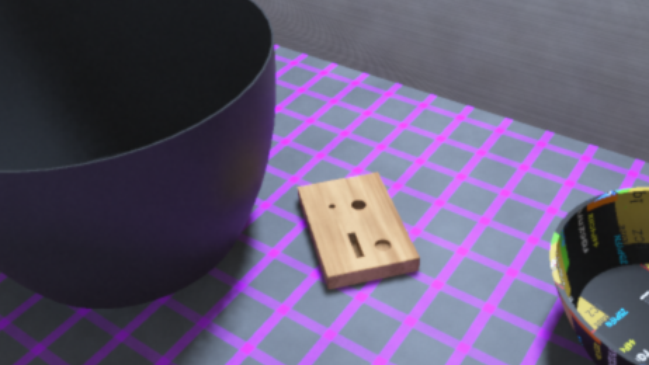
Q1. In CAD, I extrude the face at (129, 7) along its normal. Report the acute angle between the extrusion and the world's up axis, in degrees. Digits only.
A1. 86

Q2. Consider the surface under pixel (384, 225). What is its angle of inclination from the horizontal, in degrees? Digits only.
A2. 0

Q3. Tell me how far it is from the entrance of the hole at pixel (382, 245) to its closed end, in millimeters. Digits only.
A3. 4

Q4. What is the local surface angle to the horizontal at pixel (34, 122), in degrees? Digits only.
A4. 73

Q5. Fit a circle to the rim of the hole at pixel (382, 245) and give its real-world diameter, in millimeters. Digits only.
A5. 11

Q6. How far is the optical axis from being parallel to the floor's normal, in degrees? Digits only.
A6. 50

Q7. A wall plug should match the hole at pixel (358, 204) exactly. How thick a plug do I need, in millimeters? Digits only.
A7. 11

